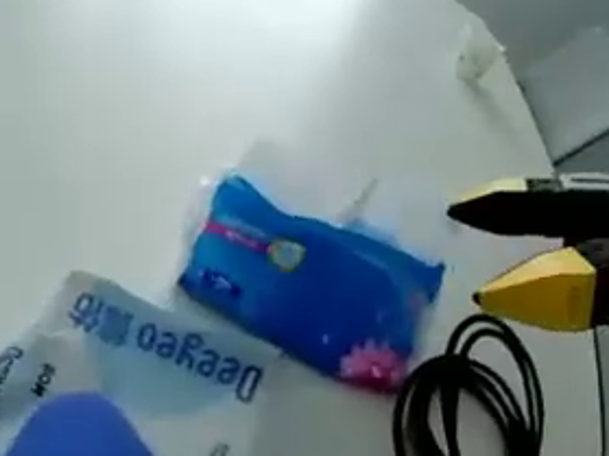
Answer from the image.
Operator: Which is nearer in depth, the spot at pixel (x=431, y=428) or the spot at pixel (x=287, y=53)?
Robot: the spot at pixel (x=431, y=428)
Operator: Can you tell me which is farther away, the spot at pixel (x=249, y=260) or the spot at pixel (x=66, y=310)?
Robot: That's the spot at pixel (x=249, y=260).
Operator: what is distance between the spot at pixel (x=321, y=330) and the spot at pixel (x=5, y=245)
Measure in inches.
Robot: About 7.1 inches, straight-line.
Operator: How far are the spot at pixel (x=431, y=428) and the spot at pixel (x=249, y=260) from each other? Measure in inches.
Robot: Approximately 5.6 inches.
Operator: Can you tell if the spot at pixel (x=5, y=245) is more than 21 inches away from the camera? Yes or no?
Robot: No
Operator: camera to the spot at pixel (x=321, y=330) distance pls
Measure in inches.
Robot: The spot at pixel (x=321, y=330) sits about 9.4 inches away.
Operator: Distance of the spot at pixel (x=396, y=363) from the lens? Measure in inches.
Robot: About 9.6 inches from the camera.
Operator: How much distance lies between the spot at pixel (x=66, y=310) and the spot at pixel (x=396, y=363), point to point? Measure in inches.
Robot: Estimated: 6.8 inches.
